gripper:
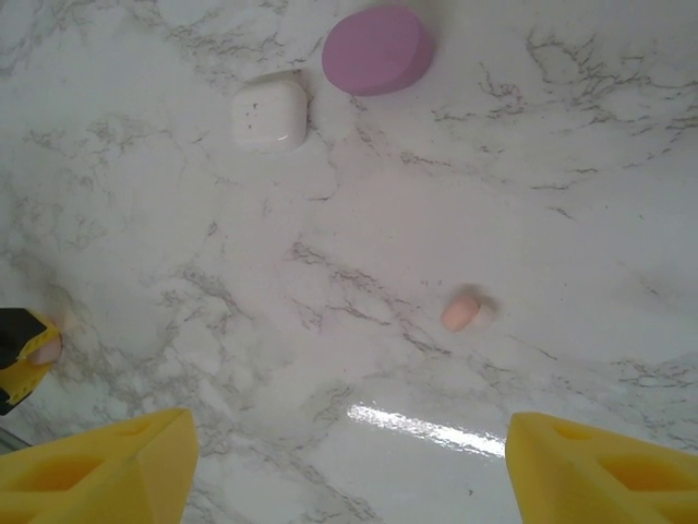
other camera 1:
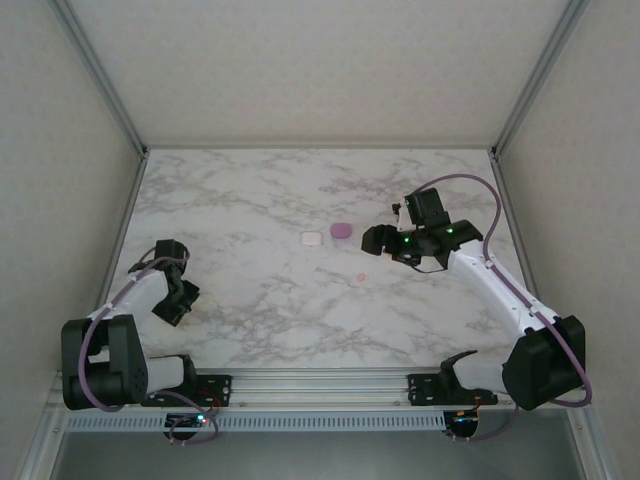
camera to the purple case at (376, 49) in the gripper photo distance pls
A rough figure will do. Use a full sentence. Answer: Looking through the camera, the purple case at (376, 49) in the gripper photo is about 22 centimeters away.
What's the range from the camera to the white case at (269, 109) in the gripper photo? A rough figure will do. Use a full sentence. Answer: Looking through the camera, the white case at (269, 109) in the gripper photo is about 27 centimeters away.
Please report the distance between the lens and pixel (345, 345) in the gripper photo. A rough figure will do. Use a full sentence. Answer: In camera coordinates, pixel (345, 345) in the gripper photo has a depth of 28 centimeters.
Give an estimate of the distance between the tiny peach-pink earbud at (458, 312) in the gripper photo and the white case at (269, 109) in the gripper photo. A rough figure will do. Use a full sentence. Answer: The tiny peach-pink earbud at (458, 312) in the gripper photo and the white case at (269, 109) in the gripper photo sit about 17 centimeters from each other.
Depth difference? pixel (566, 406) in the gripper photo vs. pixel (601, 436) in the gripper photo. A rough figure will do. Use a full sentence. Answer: The depth of pixel (566, 406) in the gripper photo exceeds that of pixel (601, 436) in the gripper photo by 13 centimeters.
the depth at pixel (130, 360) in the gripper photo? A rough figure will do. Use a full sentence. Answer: From the lens, pixel (130, 360) in the gripper photo is about 41 centimeters away.
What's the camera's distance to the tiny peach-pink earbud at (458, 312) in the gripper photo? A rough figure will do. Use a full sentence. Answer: The range from the camera to the tiny peach-pink earbud at (458, 312) in the gripper photo is 22 centimeters.
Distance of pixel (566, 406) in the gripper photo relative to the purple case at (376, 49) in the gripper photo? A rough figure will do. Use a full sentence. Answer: The actual distance between the purple case at (376, 49) in the gripper photo and pixel (566, 406) in the gripper photo is close to 21 centimeters.
